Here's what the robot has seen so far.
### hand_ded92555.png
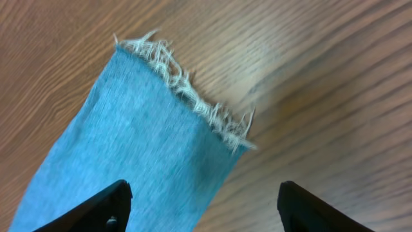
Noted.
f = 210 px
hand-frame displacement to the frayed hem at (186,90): 1.5 cm left, 1.8 cm up, 9.3 cm forward
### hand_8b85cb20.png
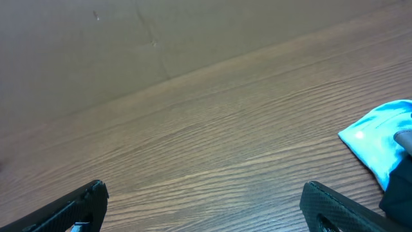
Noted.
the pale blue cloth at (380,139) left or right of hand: Right
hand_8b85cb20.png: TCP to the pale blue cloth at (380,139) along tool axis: 14.1 cm
